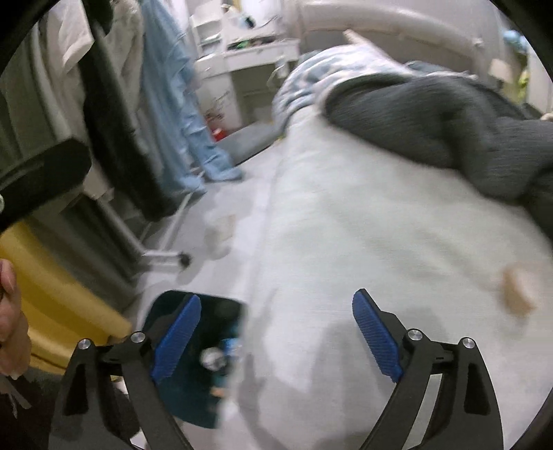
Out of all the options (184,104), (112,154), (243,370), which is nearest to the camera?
(243,370)

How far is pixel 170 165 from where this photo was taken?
883mm

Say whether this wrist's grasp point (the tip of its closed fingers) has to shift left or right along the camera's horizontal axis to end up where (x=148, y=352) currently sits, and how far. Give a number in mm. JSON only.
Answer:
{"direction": "left", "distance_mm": 50}

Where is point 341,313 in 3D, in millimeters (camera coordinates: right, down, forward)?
(47, 57, 139)

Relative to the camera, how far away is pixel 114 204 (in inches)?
23.40

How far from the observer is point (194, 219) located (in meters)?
0.926

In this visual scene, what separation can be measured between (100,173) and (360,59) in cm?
91.7

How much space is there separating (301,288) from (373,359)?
79 mm

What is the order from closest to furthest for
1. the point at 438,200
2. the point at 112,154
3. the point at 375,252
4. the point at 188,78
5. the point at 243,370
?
1. the point at 243,370
2. the point at 375,252
3. the point at 438,200
4. the point at 112,154
5. the point at 188,78

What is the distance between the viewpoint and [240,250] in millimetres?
764

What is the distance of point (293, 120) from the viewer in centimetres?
47.0

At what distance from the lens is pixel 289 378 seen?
0.117 metres

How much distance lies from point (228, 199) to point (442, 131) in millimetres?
904

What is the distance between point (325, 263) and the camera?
17.2 cm

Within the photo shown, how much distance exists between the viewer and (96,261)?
1.664 feet

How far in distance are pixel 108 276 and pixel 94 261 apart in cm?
8.0

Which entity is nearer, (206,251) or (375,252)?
(375,252)

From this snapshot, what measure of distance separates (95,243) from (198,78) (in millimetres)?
863

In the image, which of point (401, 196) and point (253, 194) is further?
point (253, 194)

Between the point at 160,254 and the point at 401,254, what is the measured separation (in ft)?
2.629

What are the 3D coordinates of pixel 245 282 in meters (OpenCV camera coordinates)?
(-0.099, 0.161, 0.671)

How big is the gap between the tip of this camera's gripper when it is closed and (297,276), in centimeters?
4.7

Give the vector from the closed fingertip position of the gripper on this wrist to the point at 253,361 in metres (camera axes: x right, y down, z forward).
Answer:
(-0.018, 0.059, 0.008)

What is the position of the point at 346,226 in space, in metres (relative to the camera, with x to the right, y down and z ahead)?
(0.066, -0.006, 0.191)

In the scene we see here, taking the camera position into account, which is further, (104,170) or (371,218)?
(104,170)

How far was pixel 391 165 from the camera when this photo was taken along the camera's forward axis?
0.791ft

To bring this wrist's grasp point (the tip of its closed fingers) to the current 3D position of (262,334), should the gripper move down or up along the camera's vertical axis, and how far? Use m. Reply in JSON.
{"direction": "down", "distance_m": 0.041}
